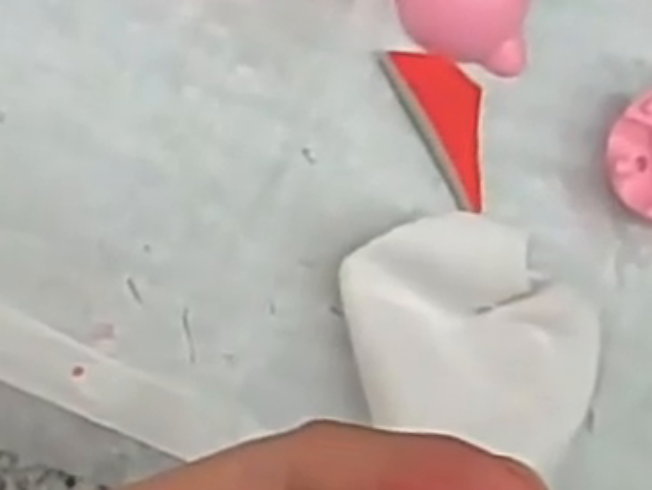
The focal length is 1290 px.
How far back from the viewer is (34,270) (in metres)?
0.26

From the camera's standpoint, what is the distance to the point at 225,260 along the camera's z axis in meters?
0.27

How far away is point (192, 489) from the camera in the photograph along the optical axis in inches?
7.68

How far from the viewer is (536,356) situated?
276 mm

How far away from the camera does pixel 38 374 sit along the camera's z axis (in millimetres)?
260

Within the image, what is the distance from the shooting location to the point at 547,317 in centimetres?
27.3

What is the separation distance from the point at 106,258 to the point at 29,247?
16 mm

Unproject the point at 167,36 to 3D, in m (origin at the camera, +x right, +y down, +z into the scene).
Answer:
(-0.034, -0.044, 0.273)

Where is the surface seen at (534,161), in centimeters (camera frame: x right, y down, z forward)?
(4.6, -1.8, 29.2)

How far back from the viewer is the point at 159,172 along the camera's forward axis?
0.886 feet

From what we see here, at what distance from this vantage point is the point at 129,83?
0.886 feet

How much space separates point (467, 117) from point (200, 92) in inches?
2.26

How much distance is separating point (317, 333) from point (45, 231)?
60 millimetres

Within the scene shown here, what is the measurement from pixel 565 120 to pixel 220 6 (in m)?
0.08

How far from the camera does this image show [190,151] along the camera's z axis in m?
0.27

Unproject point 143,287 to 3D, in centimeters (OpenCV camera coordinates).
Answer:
(-3.8, 0.9, 26.7)

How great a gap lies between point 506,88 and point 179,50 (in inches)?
2.88
